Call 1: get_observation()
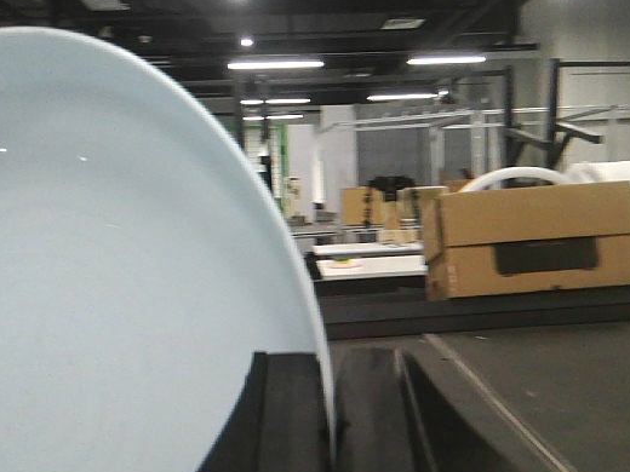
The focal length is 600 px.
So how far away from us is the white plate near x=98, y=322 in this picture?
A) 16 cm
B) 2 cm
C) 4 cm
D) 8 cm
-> A
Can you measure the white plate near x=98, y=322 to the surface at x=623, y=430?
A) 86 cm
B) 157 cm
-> A
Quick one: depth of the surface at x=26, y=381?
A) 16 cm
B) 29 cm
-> A
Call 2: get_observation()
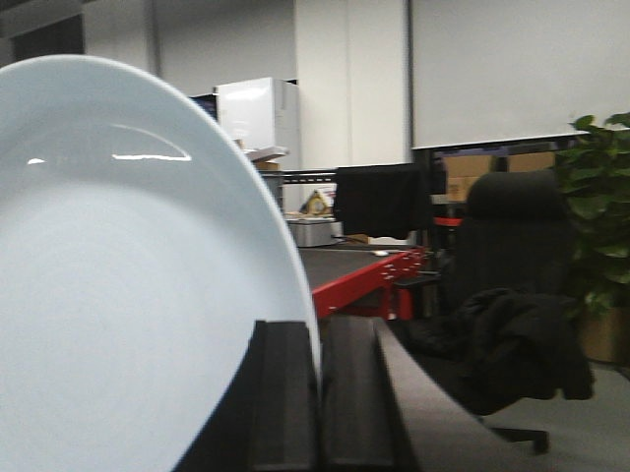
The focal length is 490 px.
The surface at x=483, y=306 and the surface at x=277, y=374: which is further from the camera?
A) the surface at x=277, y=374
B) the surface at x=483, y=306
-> B
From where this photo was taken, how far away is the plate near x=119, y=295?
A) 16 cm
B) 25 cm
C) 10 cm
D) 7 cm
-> A
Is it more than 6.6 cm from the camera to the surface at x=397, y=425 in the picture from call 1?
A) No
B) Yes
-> B
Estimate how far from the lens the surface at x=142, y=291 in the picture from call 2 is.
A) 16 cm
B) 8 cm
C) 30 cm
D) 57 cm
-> A
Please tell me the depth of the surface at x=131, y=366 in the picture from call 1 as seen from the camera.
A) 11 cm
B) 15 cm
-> B
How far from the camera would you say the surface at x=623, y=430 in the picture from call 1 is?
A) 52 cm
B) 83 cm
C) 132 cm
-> B
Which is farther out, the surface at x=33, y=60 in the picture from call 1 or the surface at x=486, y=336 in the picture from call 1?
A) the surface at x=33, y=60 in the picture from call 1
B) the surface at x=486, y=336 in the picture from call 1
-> B
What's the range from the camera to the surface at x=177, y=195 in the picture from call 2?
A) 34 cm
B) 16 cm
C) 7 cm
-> B
